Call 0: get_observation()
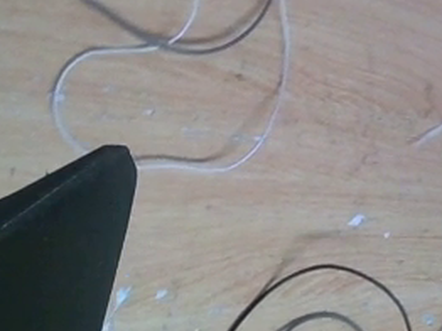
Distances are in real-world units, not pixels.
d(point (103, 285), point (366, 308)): 37.6 centimetres
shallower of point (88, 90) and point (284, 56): point (88, 90)
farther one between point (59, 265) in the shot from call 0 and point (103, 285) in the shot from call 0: point (103, 285) in the shot from call 0
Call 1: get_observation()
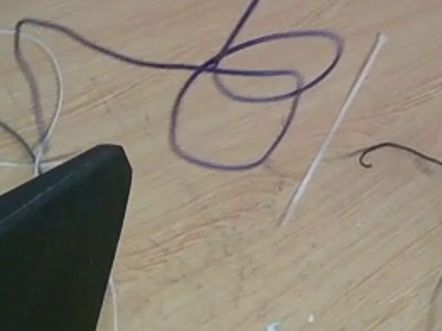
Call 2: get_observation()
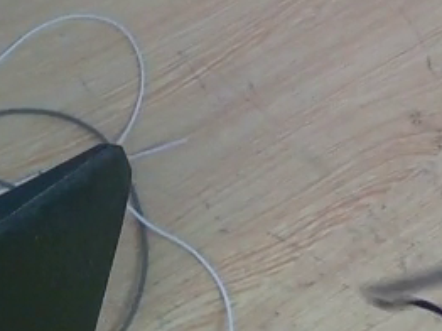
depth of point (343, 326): 33.1 centimetres
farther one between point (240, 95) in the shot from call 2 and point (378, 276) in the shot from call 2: point (240, 95) in the shot from call 2
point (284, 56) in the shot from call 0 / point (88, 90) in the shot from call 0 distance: 13.7 centimetres
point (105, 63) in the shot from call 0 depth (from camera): 36.5 centimetres
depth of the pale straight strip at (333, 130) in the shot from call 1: 57.9 centimetres
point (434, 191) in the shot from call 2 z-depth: 36.6 centimetres
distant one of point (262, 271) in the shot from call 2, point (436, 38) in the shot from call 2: point (436, 38) in the shot from call 2
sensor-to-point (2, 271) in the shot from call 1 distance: 10.0 centimetres
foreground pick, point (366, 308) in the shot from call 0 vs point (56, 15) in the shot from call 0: point (56, 15) in the shot from call 0
